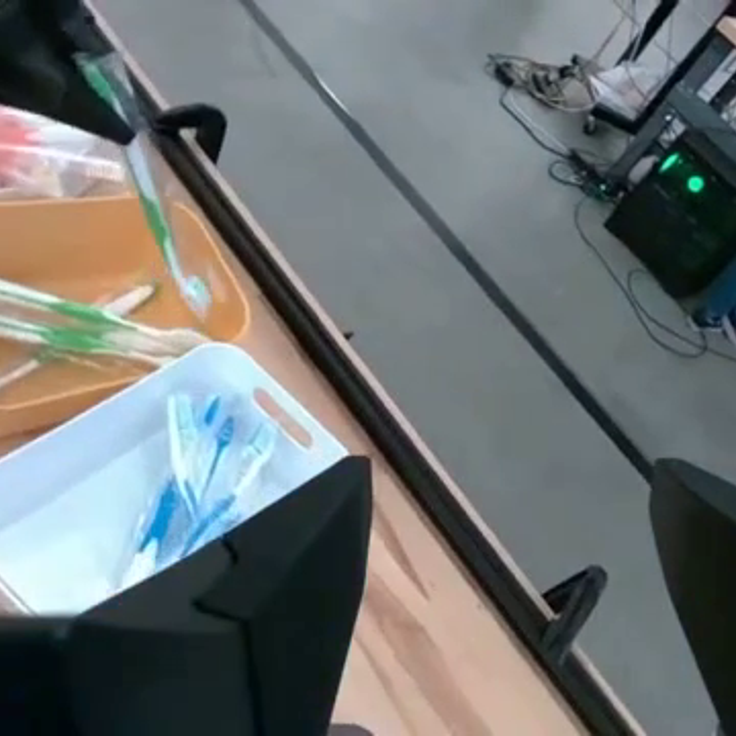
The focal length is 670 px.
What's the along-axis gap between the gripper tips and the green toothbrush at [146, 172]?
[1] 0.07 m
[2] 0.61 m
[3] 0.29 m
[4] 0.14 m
3
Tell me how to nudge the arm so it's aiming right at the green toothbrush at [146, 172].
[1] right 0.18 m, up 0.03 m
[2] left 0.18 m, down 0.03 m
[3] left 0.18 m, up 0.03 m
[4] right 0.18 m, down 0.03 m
3
